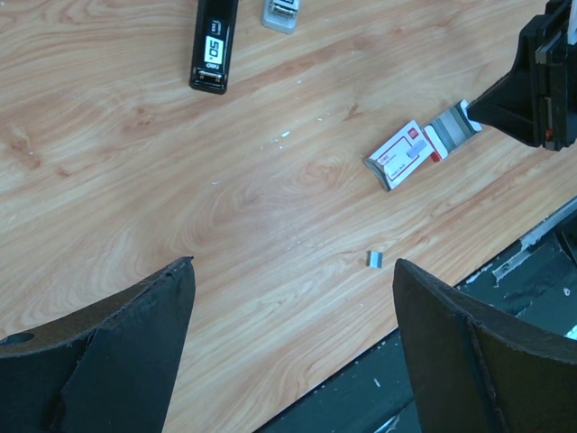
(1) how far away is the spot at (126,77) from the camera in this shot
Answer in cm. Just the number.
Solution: 32.6
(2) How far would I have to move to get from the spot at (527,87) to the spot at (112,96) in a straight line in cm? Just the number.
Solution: 33.0
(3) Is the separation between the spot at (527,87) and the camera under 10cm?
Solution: no
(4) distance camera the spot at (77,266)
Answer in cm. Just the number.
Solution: 29.9
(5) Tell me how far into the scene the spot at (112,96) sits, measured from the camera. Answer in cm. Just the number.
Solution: 32.1
